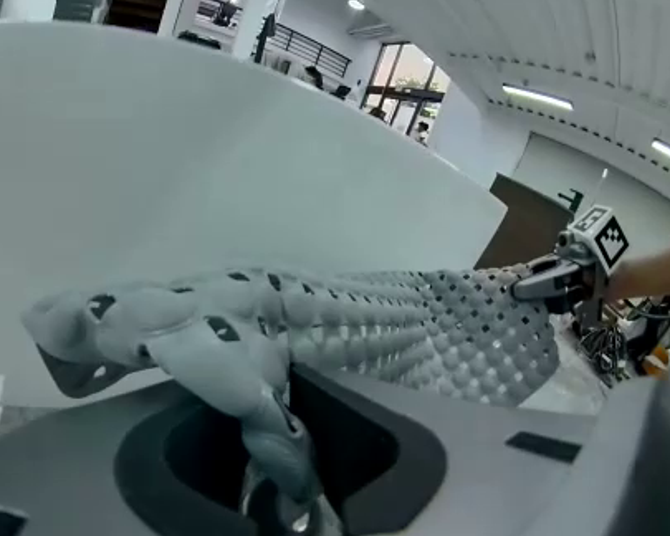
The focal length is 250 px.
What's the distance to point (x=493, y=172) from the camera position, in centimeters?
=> Around 489.0 cm.
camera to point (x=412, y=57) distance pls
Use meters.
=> Its depth is about 6.058 m.
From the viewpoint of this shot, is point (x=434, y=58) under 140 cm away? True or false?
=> False
